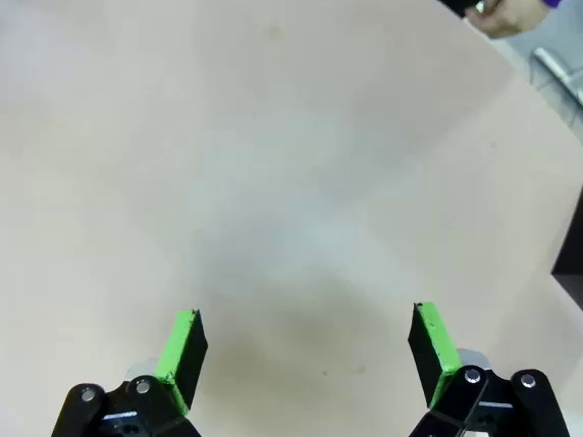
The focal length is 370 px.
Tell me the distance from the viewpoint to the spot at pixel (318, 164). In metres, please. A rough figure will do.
About 0.26 metres.
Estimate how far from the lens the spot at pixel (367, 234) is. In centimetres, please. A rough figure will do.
About 26 centimetres.
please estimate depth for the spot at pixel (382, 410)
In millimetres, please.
About 249 millimetres.
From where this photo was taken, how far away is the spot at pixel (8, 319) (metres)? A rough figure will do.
About 0.22 metres.
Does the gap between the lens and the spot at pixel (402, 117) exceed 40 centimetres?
No.
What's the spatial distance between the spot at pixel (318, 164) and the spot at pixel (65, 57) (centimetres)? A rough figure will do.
About 22 centimetres.
